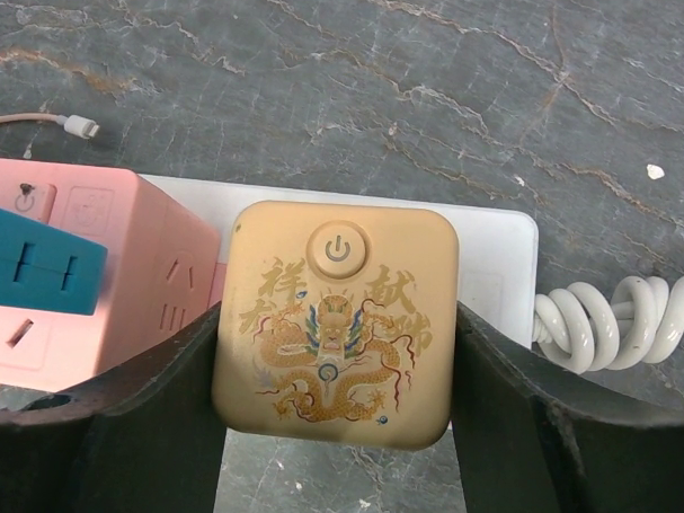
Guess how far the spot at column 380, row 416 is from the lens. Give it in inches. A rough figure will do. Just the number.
4
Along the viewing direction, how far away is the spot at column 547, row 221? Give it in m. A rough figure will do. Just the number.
0.20
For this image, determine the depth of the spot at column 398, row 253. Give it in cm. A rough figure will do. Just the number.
11
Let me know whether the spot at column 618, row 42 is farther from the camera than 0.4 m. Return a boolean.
false
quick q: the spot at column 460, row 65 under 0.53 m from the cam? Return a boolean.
true
